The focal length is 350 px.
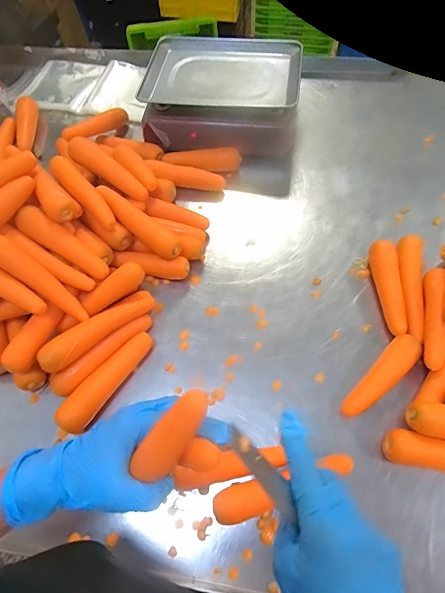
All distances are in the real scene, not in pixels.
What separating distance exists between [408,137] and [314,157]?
223 mm

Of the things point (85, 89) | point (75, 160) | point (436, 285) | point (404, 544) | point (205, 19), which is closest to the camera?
point (404, 544)

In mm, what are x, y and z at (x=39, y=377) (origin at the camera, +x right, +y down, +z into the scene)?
(-278, 124, 525)

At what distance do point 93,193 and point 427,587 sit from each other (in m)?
0.723

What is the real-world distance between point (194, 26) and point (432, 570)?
1.935 meters

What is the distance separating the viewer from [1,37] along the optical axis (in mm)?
1001

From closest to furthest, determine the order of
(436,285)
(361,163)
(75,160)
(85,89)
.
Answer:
(436,285)
(75,160)
(361,163)
(85,89)

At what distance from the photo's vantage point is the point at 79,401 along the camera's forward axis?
0.500 m

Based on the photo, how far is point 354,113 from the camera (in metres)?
0.821

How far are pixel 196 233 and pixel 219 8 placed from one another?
5.360 feet

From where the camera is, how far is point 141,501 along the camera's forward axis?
0.915ft

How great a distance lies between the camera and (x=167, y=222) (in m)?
0.629

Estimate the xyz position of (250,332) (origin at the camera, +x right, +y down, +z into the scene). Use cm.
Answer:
(4.7, 6.0, 57.1)

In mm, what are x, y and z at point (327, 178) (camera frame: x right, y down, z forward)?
(222, -250, 730)

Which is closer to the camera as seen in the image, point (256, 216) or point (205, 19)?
point (256, 216)

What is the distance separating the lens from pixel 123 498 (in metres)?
0.275

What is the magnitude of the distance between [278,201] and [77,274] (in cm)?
41.9

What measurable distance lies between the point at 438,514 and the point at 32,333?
1.982ft

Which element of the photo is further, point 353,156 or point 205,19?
point 205,19

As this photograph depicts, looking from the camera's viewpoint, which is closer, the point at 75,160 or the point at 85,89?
the point at 75,160

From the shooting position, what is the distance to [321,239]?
657mm

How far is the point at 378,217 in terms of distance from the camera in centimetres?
67.7

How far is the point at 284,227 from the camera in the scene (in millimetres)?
681
